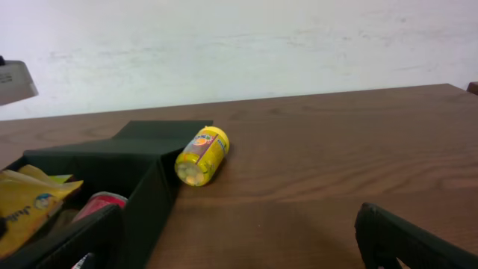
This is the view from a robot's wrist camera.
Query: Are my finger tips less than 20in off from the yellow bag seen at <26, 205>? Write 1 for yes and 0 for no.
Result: 1
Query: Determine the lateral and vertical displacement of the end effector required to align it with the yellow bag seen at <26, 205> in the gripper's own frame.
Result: left 7.7in / down 3.2in
